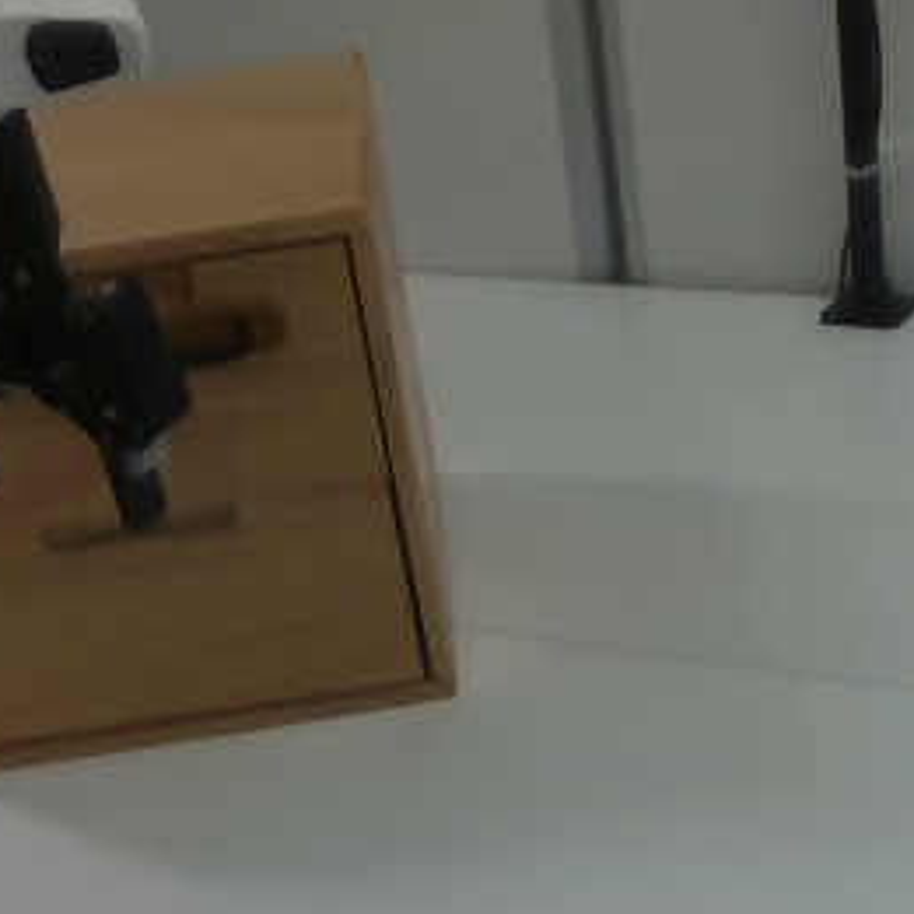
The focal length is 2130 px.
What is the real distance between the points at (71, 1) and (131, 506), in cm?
19.2
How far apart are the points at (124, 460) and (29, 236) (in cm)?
9.4
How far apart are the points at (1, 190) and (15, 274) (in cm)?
3.1
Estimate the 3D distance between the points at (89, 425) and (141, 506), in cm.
4.0
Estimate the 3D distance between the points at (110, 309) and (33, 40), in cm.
9.8
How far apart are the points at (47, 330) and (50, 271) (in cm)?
2.2
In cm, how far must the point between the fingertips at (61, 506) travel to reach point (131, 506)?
5.2
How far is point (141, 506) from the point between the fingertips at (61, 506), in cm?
5.3
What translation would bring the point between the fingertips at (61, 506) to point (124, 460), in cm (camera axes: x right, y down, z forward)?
3.6, -1.3, -4.6
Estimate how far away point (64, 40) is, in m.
0.756
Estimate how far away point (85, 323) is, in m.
0.795
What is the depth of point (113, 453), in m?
0.836
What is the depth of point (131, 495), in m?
0.848
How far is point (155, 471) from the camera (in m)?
0.848
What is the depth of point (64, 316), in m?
0.809
